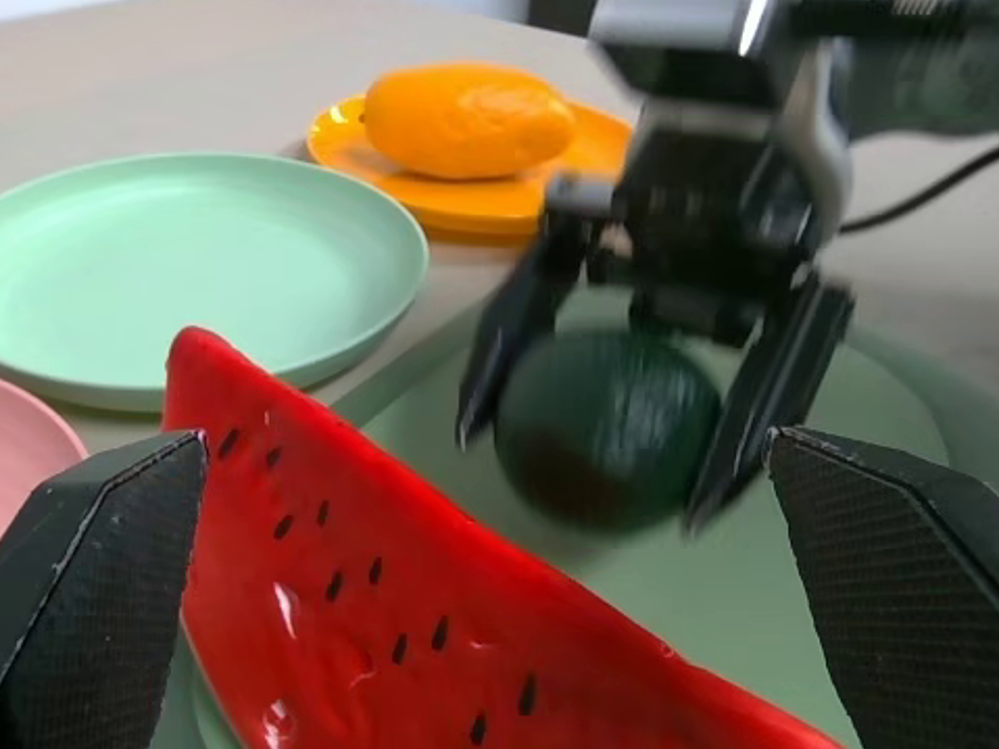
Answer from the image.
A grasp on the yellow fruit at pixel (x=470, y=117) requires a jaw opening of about 0.06 metres.
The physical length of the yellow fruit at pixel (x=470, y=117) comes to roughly 0.11 metres.
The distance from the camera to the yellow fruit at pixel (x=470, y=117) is 0.41 metres.
